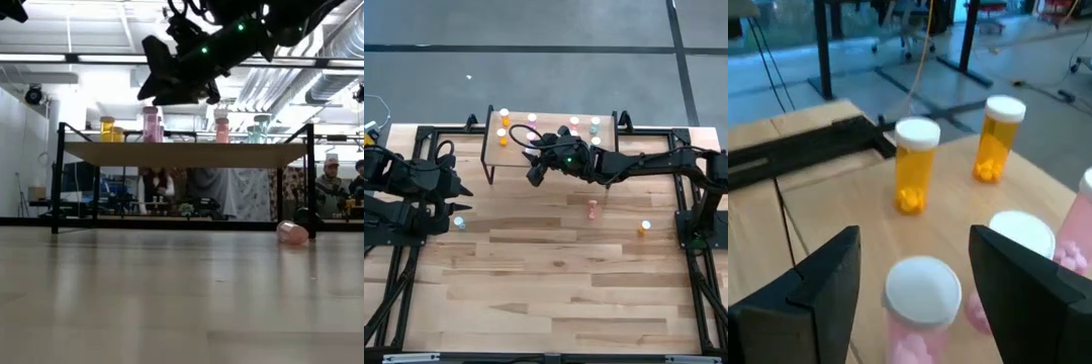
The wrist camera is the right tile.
- What's the left-right and up-down distance between where the gripper is pointing and the white-capped pink bottle at pixel (919, 309), in centimetres? Roughly is fine.
- Left by 0 cm; down by 2 cm.
- What's the z-distance of the white-capped pink bottle at pixel (919, 309) from the camera, in centimetres? Roughly is fine.
- ~11 cm.
